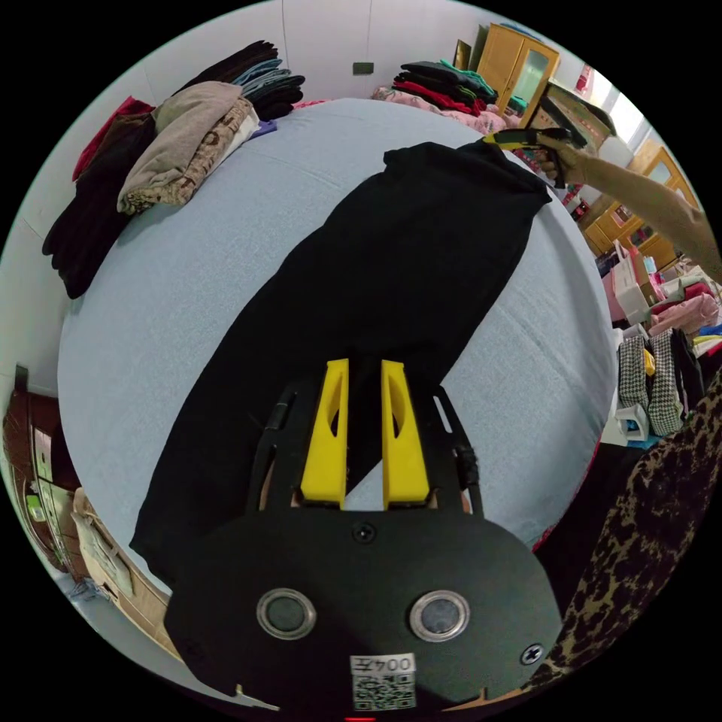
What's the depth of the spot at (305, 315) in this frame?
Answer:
19.6 centimeters
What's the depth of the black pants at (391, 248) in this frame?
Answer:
20.4 centimeters
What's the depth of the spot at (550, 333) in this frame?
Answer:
20.5 centimeters
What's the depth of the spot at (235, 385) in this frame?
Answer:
18.4 centimeters
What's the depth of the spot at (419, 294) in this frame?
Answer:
19.8 centimeters
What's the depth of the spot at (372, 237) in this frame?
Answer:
20.4 centimeters
